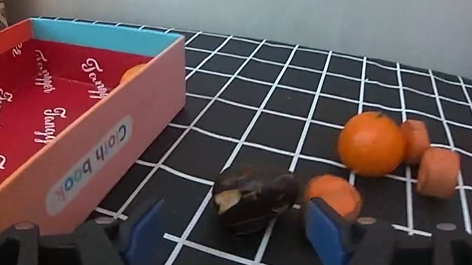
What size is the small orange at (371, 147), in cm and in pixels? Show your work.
Real span ≈ 4.0 cm
Opposite edges: (371, 111), (371, 176)
Apparent span = 176 − 111 = 65 px
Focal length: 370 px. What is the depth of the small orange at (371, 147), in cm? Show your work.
Distance = focal length × real span ÷ apparent span = 370 × 4.0 ÷ 65 = 22.8 cm
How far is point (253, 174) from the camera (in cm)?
17.7
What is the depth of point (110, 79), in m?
0.30
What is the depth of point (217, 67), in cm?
35.9
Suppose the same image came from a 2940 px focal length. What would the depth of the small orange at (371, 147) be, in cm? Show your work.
Distance = focal length × real span ÷ apparent span = 2940 × 4.0 ÷ 65 = 180.9 cm
